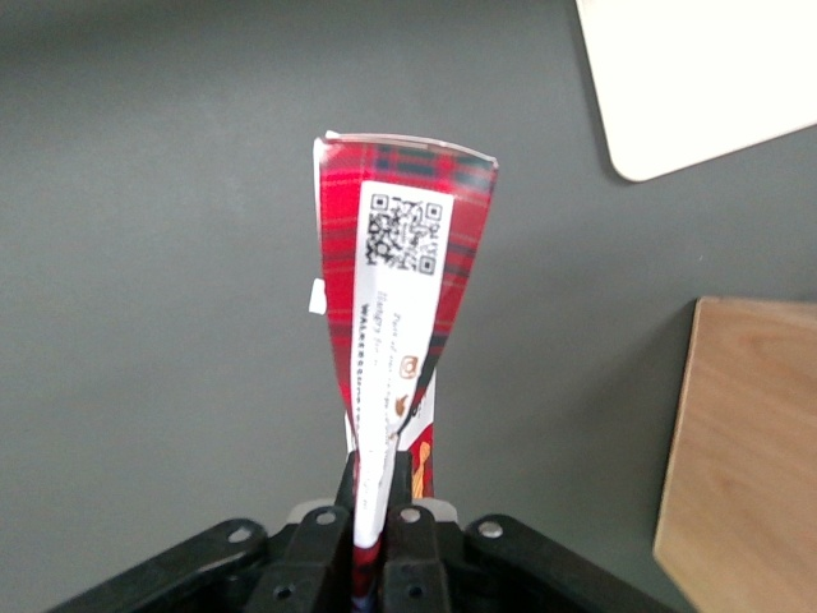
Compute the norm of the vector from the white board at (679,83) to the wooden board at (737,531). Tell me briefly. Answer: Roughly 48.4 centimetres.
